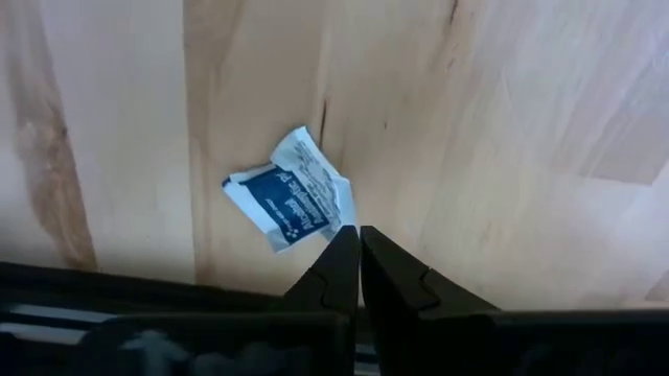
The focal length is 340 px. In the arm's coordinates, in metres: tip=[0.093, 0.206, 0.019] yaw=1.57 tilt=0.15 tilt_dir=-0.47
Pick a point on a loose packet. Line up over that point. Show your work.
Loose packet: at (337, 207)
Where the gripper would land: (365, 199)
Gap right in the picture ≈ -0.010 m
Gap up in the picture ≈ 0.000 m
Picture right, in the arm's axes = (cos(yaw), sin(yaw)) = (cos(1.57), sin(1.57)) = (0.001, 1.000)
Picture up, in the arm's axes = (-sin(yaw), cos(yaw)) = (-1.000, 0.001)
Move = gap right × picture right + gap up × picture up = -0.010 × (0.001, 1.000) + 0.000 × (-1.000, 0.001) = (0.000, -0.010) m
Target = tip + move = (0.093, 0.206) + (0.000, -0.010) = (0.093, 0.196) m
Length of the move = √(0.000² + (-0.010)²) = 0.010 m
Lined up before moving (within 0.02 m)? 0.010 < 0.02, so yes
